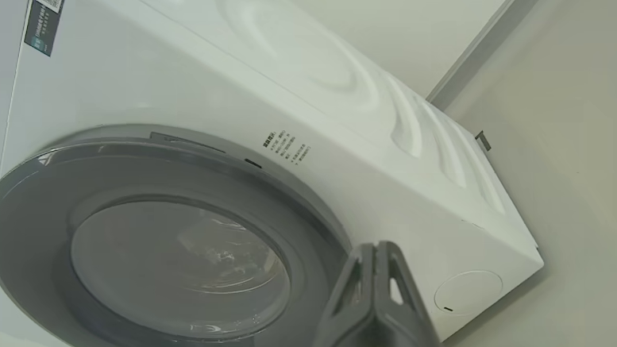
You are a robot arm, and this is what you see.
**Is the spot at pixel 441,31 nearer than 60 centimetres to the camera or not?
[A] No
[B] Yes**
[A] No

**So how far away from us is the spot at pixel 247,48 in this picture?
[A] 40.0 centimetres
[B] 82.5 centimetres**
[A] 40.0 centimetres

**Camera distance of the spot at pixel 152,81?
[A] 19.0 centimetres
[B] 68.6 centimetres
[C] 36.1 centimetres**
[C] 36.1 centimetres

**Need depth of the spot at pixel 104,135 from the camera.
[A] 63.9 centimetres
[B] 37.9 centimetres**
[B] 37.9 centimetres

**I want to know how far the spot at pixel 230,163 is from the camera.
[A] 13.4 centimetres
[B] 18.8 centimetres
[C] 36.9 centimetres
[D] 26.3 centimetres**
[C] 36.9 centimetres

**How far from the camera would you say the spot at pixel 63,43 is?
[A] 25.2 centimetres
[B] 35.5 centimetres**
[B] 35.5 centimetres

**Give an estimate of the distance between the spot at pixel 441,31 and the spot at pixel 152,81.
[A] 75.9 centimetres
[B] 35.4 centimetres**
[A] 75.9 centimetres

